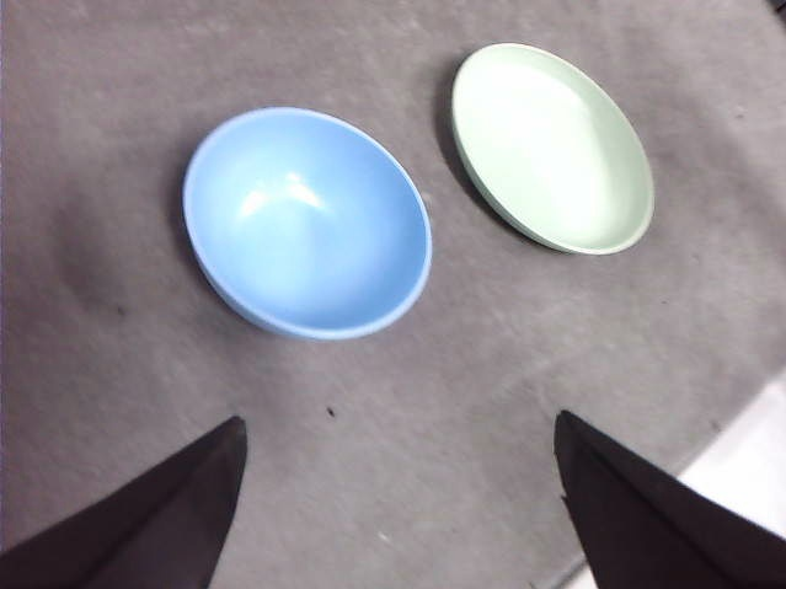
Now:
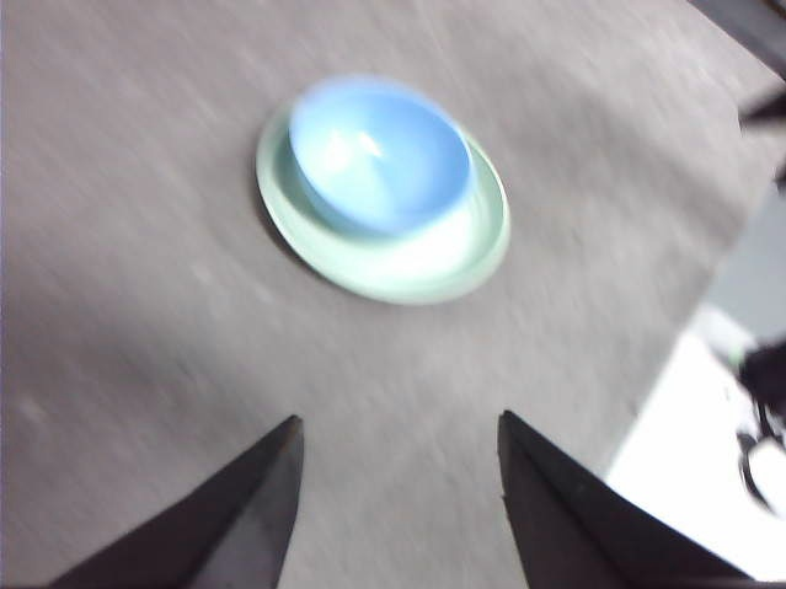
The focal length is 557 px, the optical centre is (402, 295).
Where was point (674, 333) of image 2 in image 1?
[764, 376]
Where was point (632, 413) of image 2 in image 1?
[715, 428]
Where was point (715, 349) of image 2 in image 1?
out of view
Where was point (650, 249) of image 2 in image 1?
[758, 295]
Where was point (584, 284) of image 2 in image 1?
[696, 301]
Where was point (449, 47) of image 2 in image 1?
[623, 55]
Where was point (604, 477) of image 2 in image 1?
[682, 477]
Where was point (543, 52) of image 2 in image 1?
[701, 91]
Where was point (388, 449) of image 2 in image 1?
[499, 367]
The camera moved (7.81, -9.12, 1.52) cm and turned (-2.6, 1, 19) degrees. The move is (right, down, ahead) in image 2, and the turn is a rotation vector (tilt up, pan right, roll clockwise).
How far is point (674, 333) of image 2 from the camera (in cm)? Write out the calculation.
In image 1: (764, 376)
Lens distortion: small
With the camera's turn undone = (764, 376) rotated by (2.6, -1, -19) degrees = (753, 231)
Shift in y = 231 - 333 = -102 px
Pixels from centre = 231 - 295 = -64 px
Depth = (focal length × move down - pixels from centre × move ahead) / shift = (557 × (-9.12) - (-64) × 1.52) / (-102) = (-5079.84 - (-97.28)) / (-102) = -4982.56 / (-102) = 48.8 cm
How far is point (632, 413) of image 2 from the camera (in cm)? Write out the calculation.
In image 1: (715, 428)
Lens distortion: small
With the camera's turn undone = (715, 428) rotated by (2.6, -1, -19) degrees = (722, 295)
Shift in y = 295 - 413 = -118 px
Pixels from centre = 295 - 295 = 0 px
Depth = (focal length × move down - pixels from centre × move ahead) / shift = (557 × (-9.12) - 0 × 1.52) / (-118) = (-5079.84 - 0) / (-118) = -5079.84 / (-118) = 43.0 cm
